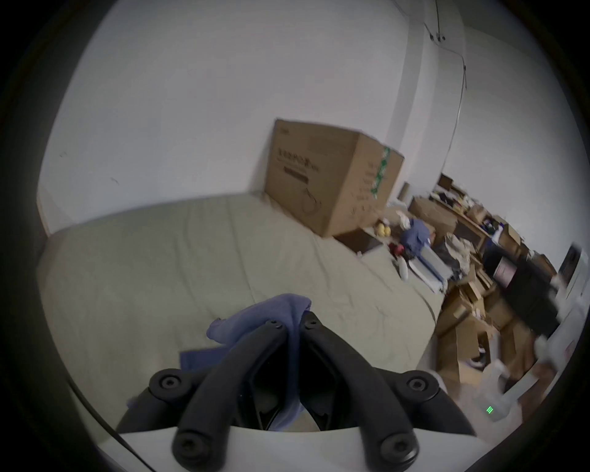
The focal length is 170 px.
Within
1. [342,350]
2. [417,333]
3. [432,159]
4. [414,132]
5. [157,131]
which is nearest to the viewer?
[342,350]

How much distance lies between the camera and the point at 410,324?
1.469ft

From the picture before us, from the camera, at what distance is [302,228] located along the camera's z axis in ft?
2.594

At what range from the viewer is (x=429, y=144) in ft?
4.403

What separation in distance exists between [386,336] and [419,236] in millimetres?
553

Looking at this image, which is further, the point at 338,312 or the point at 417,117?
the point at 417,117

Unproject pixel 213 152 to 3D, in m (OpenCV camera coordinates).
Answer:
(-0.444, -0.454, 0.805)

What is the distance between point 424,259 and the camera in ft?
2.242

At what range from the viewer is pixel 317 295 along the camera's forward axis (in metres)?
0.489

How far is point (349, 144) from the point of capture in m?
0.546

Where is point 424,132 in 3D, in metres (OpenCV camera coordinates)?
(1.393, -1.126, 1.316)

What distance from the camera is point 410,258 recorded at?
698mm

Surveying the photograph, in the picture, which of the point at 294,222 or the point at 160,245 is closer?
the point at 160,245

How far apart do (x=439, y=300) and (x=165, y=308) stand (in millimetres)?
968

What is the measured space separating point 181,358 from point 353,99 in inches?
68.24

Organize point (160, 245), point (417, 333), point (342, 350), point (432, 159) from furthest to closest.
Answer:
point (432, 159) → point (160, 245) → point (417, 333) → point (342, 350)

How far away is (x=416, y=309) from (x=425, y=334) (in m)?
0.106

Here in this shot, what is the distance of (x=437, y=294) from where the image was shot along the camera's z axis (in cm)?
57.6

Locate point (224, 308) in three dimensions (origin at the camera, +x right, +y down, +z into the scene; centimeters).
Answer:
(-17.2, 17.5, 38.1)

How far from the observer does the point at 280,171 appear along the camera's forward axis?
2.880 feet

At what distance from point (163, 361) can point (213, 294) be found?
0.698 ft

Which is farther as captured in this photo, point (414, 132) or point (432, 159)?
point (432, 159)

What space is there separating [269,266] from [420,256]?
2.307ft
